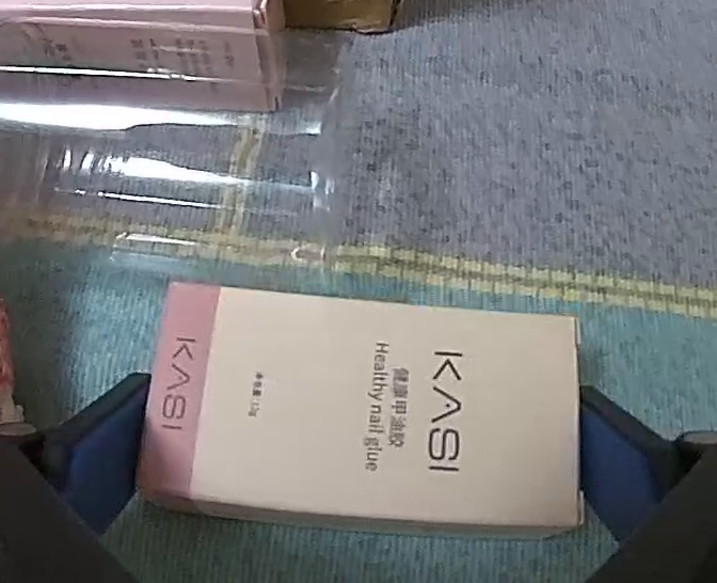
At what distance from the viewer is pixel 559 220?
184 millimetres

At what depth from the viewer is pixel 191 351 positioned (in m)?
0.130

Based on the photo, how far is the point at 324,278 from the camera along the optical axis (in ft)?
0.580

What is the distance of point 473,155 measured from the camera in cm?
19.1

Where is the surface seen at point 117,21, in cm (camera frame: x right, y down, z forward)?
(-5.4, -5.9, 16.4)

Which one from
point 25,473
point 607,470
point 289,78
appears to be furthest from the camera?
point 289,78

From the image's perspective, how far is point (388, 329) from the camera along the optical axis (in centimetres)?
13.1

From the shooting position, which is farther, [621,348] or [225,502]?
[621,348]

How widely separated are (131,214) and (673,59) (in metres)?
0.153

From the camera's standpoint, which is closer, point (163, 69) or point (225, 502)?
point (225, 502)

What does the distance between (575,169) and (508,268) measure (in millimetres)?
33

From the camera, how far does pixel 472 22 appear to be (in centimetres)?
20.9

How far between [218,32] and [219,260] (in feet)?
0.167

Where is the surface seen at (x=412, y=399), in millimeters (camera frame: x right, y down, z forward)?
(9, 17, 127)

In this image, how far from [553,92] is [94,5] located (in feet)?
0.385

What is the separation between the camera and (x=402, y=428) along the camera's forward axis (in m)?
0.125

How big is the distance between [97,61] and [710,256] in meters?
0.155

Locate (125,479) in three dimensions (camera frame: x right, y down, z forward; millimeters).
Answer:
(-36, 30, 119)

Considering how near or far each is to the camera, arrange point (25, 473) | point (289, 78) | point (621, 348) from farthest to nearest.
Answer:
point (289, 78), point (621, 348), point (25, 473)

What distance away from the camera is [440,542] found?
0.506 feet

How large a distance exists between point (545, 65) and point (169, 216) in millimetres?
106

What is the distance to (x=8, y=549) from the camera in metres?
0.068
